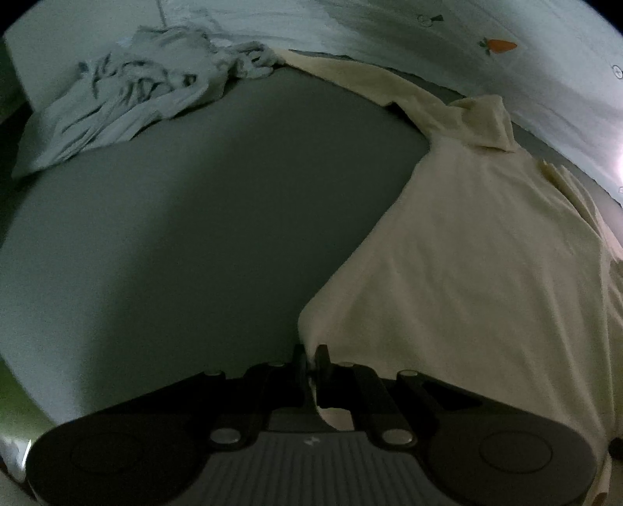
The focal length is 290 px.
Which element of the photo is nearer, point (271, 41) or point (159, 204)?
point (159, 204)

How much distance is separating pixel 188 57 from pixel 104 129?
15.2cm

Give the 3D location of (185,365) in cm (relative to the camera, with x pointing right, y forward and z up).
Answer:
(-8.2, 17.1, -5.5)

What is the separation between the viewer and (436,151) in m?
0.294

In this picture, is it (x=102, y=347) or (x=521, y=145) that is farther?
(x=521, y=145)

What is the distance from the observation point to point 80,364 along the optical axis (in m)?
0.161

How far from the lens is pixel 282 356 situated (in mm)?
179

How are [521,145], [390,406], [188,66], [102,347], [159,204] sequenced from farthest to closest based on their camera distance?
1. [521,145]
2. [188,66]
3. [159,204]
4. [102,347]
5. [390,406]

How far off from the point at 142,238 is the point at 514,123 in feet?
2.098

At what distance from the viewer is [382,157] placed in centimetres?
28.5

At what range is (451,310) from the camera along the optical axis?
0.184 m

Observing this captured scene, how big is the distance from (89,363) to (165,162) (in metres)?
0.219

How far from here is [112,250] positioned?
0.212 metres

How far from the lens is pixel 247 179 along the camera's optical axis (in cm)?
25.7

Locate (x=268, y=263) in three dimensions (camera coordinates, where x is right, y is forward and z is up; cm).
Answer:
(-3.2, 21.2, 1.3)

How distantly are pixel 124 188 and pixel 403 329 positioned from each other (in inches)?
11.61

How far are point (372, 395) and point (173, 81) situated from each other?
0.413m

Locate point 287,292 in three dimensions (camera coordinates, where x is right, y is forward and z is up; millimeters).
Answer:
(-17, 201, -8)

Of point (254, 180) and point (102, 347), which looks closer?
point (102, 347)

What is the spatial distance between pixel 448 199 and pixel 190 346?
0.798 feet

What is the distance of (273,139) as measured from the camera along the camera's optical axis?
291 millimetres

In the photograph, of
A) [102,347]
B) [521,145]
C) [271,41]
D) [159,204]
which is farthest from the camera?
[271,41]

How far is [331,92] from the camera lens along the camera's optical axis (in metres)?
0.362
